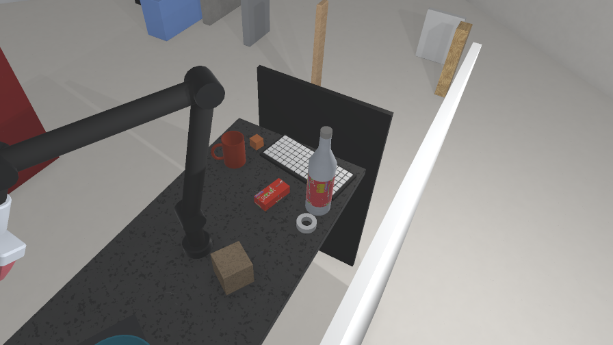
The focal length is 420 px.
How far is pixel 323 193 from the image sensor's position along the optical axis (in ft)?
3.790

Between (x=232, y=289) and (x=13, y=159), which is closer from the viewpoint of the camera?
(x=13, y=159)

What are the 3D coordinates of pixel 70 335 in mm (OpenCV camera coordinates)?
(-544, 374, 957)

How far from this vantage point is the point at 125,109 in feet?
2.438

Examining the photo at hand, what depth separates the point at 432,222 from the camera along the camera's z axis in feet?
7.465

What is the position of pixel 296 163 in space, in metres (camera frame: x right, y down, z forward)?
(-0.032, -0.028, 1.345)

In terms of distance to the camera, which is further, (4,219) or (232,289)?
(232,289)

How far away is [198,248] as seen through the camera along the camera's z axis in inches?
42.96

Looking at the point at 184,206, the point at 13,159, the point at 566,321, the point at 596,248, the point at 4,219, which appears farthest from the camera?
the point at 596,248

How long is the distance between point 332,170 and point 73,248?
5.218ft

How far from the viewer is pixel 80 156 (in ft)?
8.121

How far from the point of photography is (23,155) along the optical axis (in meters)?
0.696

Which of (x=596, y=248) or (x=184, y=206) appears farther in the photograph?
(x=596, y=248)

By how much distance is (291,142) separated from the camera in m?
1.412

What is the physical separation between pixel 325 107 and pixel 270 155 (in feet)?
0.915

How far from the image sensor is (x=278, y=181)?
49.95 inches

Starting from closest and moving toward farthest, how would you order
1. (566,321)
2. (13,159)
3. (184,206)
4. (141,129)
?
1. (13,159)
2. (184,206)
3. (566,321)
4. (141,129)

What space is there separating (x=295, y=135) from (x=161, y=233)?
26.93 inches

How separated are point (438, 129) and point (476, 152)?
2.126 meters

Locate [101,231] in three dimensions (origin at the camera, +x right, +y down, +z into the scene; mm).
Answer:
(-1047, 302, 2125)

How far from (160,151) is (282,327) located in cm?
132.9

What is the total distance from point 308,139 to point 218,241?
2.058 feet

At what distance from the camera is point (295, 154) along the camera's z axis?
4.510 feet
